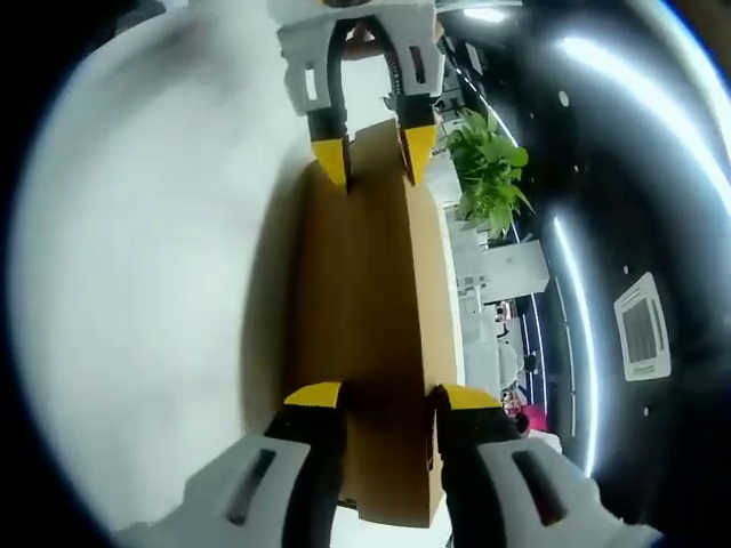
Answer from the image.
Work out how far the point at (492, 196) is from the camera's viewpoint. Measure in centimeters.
Looks like 57.6 centimeters.
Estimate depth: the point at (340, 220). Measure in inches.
Its depth is about 6.1 inches.
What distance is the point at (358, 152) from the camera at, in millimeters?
Somewhere near 187 millimeters.
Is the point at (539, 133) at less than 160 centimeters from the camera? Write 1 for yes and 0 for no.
0
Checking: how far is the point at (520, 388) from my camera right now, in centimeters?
Estimated at 473.6 centimeters.
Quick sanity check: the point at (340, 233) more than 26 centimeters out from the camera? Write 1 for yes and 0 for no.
0
